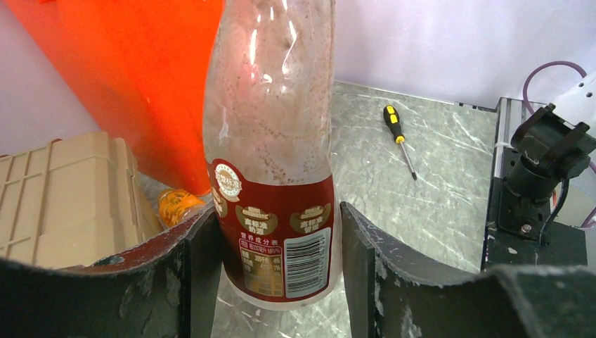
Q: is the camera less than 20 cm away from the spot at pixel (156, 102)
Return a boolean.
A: false
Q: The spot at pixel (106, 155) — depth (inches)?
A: 13.0 in
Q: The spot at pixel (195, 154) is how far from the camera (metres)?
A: 0.488 m
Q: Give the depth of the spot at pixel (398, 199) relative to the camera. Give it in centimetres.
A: 51.9 cm
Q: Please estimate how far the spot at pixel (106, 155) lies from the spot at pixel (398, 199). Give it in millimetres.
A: 431 mm
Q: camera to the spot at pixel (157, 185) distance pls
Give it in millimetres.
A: 586 mm
